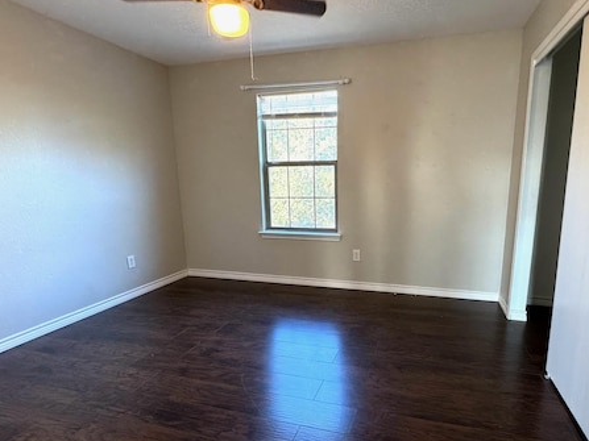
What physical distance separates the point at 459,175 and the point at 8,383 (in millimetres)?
3609

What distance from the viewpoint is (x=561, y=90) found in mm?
2673

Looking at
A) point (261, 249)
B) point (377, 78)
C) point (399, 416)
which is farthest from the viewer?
point (261, 249)

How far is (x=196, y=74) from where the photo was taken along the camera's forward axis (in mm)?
3992

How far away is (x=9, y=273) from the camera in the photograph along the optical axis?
9.00ft

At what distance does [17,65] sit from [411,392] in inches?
134

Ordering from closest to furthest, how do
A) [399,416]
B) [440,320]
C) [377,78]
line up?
[399,416] < [440,320] < [377,78]

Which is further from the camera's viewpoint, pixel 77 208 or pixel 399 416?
pixel 77 208

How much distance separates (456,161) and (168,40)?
279 centimetres

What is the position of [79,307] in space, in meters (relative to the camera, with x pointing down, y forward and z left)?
(0.76, 3.22, 1.81)

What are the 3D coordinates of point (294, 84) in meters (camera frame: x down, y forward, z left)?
(-1.33, 3.58, -0.03)

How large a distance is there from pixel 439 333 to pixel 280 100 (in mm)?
2739

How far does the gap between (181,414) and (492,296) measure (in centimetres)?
281

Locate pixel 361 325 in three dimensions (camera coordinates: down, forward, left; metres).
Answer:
(0.86, 2.73, -0.56)

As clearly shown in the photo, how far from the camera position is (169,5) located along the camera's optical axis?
2.67 metres

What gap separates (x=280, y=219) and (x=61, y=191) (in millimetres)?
1941

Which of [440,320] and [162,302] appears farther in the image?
[162,302]

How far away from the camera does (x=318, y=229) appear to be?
3808 millimetres

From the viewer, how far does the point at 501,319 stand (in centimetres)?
268

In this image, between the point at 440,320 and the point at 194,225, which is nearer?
the point at 440,320

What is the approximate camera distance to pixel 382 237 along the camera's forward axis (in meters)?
3.45

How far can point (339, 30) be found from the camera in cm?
299

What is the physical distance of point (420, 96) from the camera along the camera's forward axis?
10.3 ft
